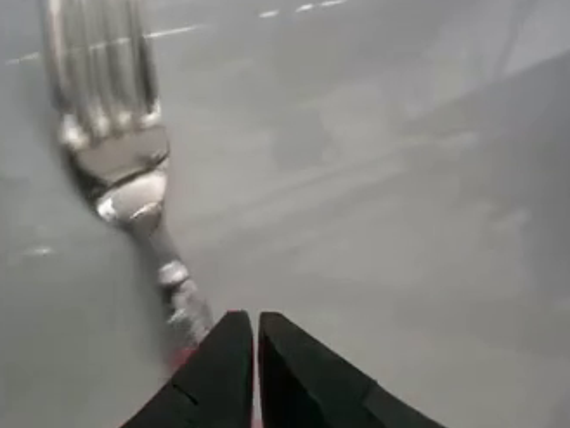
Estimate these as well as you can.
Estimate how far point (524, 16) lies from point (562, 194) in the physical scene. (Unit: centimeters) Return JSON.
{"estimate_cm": 6.4}
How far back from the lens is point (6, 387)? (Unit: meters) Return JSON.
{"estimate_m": 0.116}
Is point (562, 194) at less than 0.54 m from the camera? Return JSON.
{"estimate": true}
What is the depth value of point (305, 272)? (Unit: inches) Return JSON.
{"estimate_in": 6.2}
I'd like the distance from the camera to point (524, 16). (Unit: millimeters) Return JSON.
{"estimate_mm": 202}
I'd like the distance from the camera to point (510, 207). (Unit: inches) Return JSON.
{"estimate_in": 7.9}
